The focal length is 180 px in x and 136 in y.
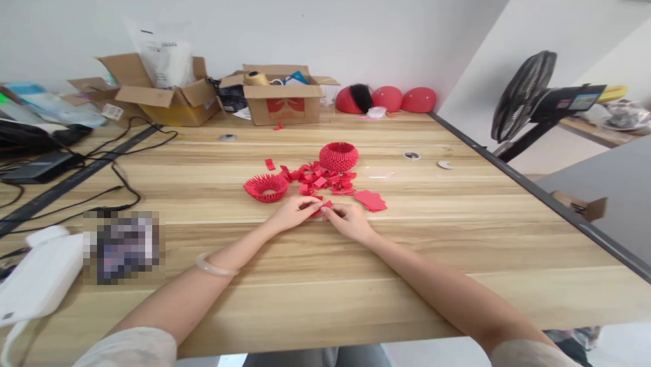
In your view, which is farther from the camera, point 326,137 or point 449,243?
point 326,137

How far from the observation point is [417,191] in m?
0.454

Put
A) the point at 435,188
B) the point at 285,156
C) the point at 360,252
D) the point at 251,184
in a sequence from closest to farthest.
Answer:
the point at 360,252, the point at 251,184, the point at 435,188, the point at 285,156

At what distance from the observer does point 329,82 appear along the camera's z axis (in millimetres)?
673

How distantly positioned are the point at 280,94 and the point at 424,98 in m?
0.680

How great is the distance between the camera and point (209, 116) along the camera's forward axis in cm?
76.8

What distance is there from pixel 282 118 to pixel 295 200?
539 millimetres

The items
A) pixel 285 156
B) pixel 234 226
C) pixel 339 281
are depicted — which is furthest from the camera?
pixel 285 156

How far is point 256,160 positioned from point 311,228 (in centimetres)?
31.7

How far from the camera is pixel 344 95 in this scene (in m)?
0.823

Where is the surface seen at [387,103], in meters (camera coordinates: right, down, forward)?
(0.298, -0.508, 0.876)

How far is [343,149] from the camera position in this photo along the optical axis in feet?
1.494

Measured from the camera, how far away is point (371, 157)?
58.2 centimetres

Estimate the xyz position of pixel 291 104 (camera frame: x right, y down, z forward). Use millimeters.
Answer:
(-123, -377, 665)

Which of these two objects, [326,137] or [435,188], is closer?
[435,188]

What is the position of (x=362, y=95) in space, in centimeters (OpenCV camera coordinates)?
(16.3, -50.8, 80.3)

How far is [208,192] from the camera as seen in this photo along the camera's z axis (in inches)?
17.00

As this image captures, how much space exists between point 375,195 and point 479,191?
0.289 m

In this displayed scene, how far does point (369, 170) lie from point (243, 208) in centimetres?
34.9

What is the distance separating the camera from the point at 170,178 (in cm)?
46.1

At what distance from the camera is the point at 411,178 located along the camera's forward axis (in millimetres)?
493

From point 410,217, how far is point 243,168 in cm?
45.5

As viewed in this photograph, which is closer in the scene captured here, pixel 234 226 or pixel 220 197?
pixel 234 226
